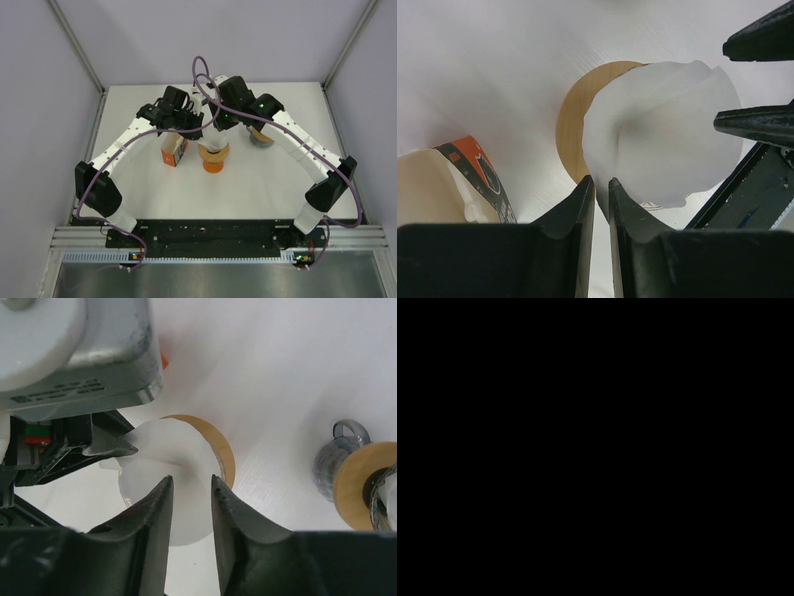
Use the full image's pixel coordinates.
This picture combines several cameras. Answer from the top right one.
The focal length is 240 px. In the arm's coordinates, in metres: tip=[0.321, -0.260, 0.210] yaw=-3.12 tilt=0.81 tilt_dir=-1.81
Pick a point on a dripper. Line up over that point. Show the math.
Dripper: pixel (569, 127)
Spot straight below the gripper: (600, 180)
Gap right in the image ≈ -0.011 m
Gap up in the image ≈ 0.032 m
Image right, in the arm's axes = (cos(yaw), sin(yaw)) = (cos(-3.12), sin(-3.12)) = (-1.000, -0.022)
Image up, in the arm's axes = (-sin(yaw), cos(yaw)) = (0.022, -1.000)
Move = gap right * image right + gap up * image up = -0.011 * (-1.000, -0.022) + 0.032 * (0.022, -1.000) = (0.012, -0.032) m
Target = tip + move = (0.321, -0.260) + (0.012, -0.032) = (0.333, -0.292) m
Length of the move = sqrt(0.012^2 + (-0.032)^2) = 0.034 m
Already lined up (within 0.02 m)? 0.034 >= 0.02, so no
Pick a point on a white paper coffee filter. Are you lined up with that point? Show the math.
White paper coffee filter: pixel (664, 130)
Spot straight below the gripper: (600, 180)
Gap right in the image ≈ 0.048 m
Gap up in the image ≈ 0.030 m
Image right, in the arm's axes = (cos(yaw), sin(yaw)) = (cos(-3.12), sin(-3.12)) = (-1.000, -0.022)
Image up, in the arm's axes = (-sin(yaw), cos(yaw)) = (0.022, -1.000)
Move = gap right * image right + gap up * image up = 0.048 * (-1.000, -0.022) + 0.030 * (0.022, -1.000) = (-0.047, -0.031) m
Target = tip + move = (0.321, -0.260) + (-0.047, -0.031) = (0.274, -0.291) m
Length of the move = sqrt((-0.047)^2 + (-0.031)^2) = 0.056 m
Lined up (within 0.02 m)? 0.056 >= 0.02, so no
